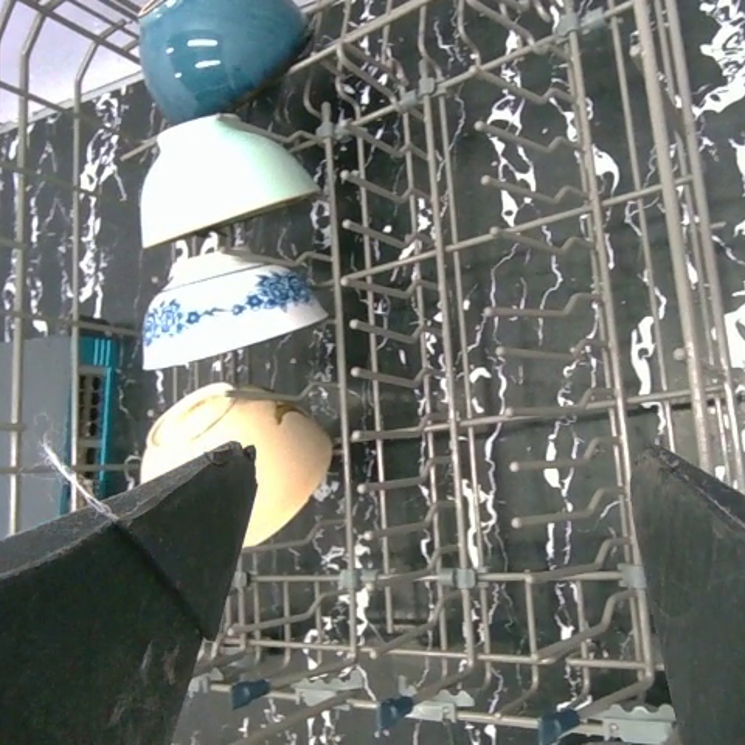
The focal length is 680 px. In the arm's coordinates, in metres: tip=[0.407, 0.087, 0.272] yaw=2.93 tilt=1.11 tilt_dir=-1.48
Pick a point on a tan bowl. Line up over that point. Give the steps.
Tan bowl: at (213, 418)
Going straight down, the gripper lands at: (692, 472)
Gap right in the picture ≈ -0.234 m
Gap up in the picture ≈ 0.032 m
Picture right, in the arm's axes = (cos(yaw), sin(yaw)) = (cos(2.93), sin(2.93)) = (-0.978, 0.210)
Picture up, in the arm's axes = (-sin(yaw), cos(yaw)) = (-0.210, -0.978)
Move = gap right × picture right + gap up × picture up = -0.234 × (-0.978, 0.210) + 0.032 × (-0.210, -0.978) = (0.222, -0.080) m
Goal = tip + move = (0.407, 0.087) + (0.222, -0.080) = (0.629, 0.007) m
Distance to move = √(0.222² + (-0.080)²) = 0.236 m
Lined up before moving (within 0.02 m)? 0.236 ≥ 0.02, so no
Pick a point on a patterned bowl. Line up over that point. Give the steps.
Patterned bowl: at (232, 301)
Going straight down, the gripper lands at: (692, 472)
Gap right in the picture ≈ -0.221 m
Gap up in the picture ≈ 0.098 m
Picture right, in the arm's axes = (cos(yaw), sin(yaw)) = (cos(2.93), sin(2.93)) = (-0.978, 0.210)
Picture up, in the arm's axes = (-sin(yaw), cos(yaw)) = (-0.210, -0.978)
Move = gap right × picture right + gap up × picture up = -0.221 × (-0.978, 0.210) + 0.098 × (-0.210, -0.978) = (0.196, -0.142) m
Goal = tip + move = (0.407, 0.087) + (0.196, -0.142) = (0.603, -0.055) m
Distance to move = √(0.196² + (-0.142)²) = 0.242 m
Lined up before moving (within 0.02 m)? 0.242 ≥ 0.02, so no
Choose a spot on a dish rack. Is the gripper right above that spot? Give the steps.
Dish rack: at (469, 368)
Going straight down, the gripper lands at: (692, 472)
Gap right in the picture ≈ -0.138 m
Gap up in the picture ≈ 0.070 m
Picture right, in the arm's axes = (cos(yaw), sin(yaw)) = (cos(2.93), sin(2.93)) = (-0.978, 0.210)
Picture up, in the arm's axes = (-sin(yaw), cos(yaw)) = (-0.210, -0.978)
Move = gap right × picture right + gap up × picture up = -0.138 × (-0.978, 0.210) + 0.070 × (-0.210, -0.978) = (0.120, -0.097) m
Goal = tip + move = (0.407, 0.087) + (0.120, -0.097) = (0.527, -0.010) m
Distance to move = √(0.120² + (-0.097)²) = 0.154 m
Lined up (within 0.02 m)? 0.154 ≥ 0.02, so no
